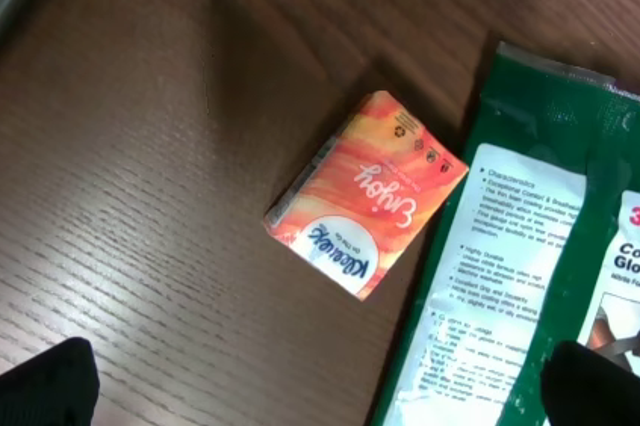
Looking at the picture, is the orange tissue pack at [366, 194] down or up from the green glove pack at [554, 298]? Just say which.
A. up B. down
A

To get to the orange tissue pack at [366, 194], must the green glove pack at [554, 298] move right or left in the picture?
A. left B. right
A

